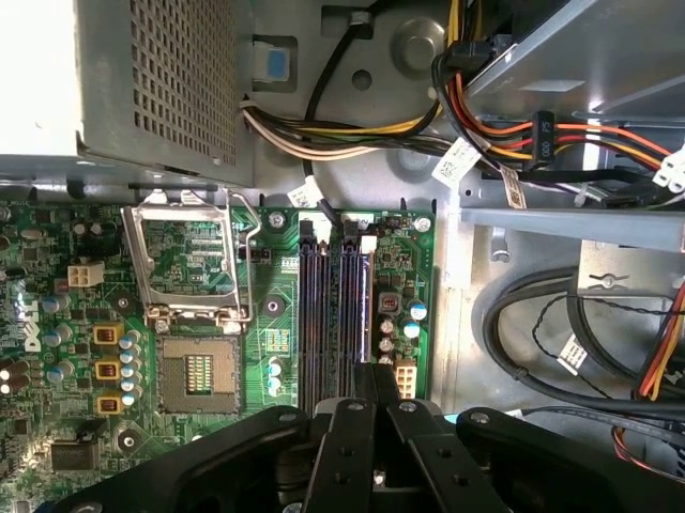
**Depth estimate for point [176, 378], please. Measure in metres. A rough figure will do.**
That's 0.21 metres.

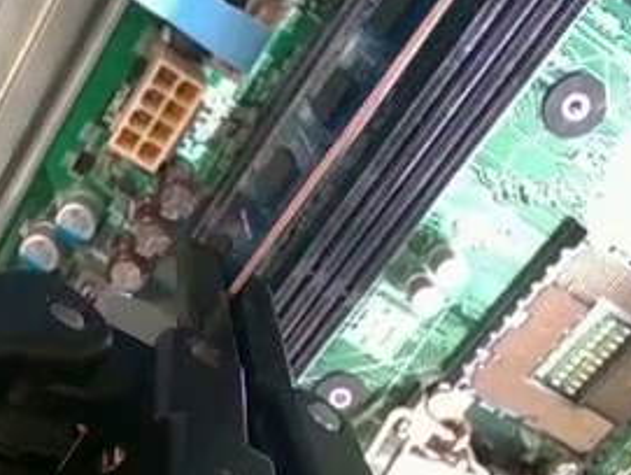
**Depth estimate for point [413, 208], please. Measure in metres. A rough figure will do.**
That's 0.18 metres.

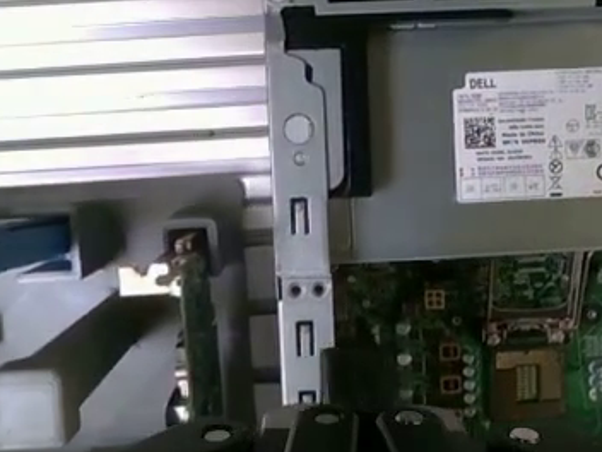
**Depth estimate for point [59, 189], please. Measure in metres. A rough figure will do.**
That's 0.38 metres.

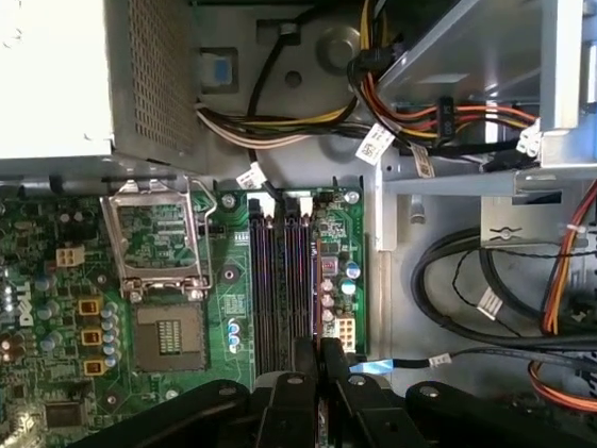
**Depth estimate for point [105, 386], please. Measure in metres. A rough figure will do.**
That's 0.25 metres.

